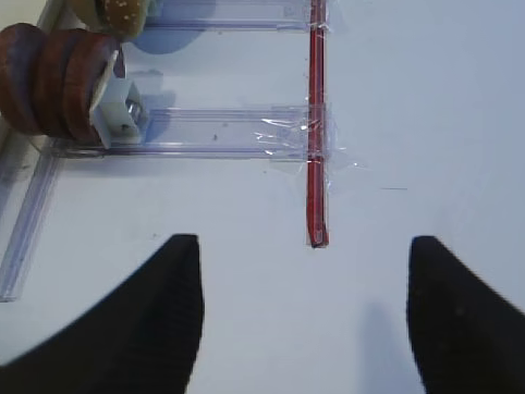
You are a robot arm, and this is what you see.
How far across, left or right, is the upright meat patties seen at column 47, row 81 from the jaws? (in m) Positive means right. -0.130
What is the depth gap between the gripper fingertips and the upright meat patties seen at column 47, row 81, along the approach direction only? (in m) 0.163
